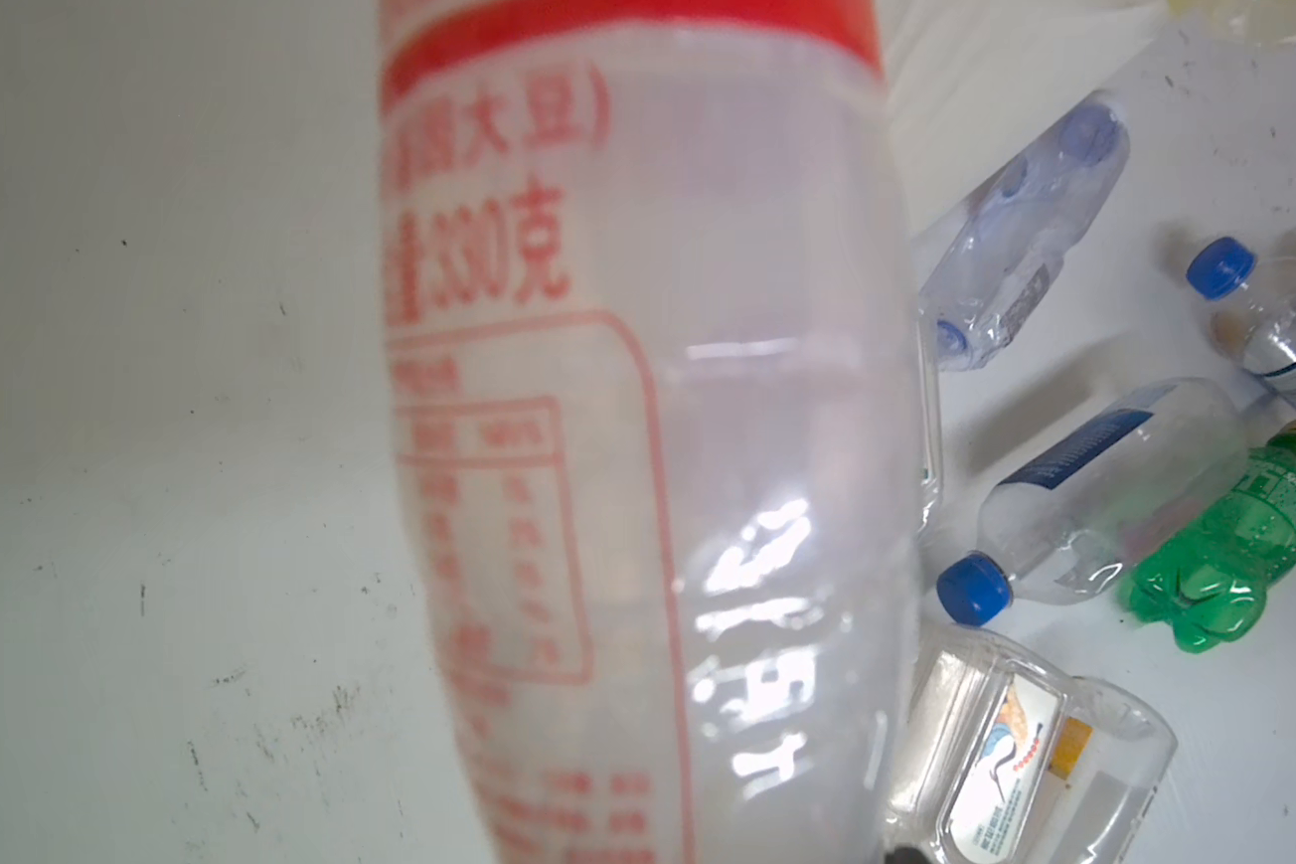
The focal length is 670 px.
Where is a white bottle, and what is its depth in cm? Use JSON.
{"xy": [1143, 468], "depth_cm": 32.9}
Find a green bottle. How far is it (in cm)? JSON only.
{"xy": [1203, 580], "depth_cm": 34.4}
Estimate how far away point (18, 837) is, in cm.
25.1
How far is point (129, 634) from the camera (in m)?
0.27
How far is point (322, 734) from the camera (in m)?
0.28
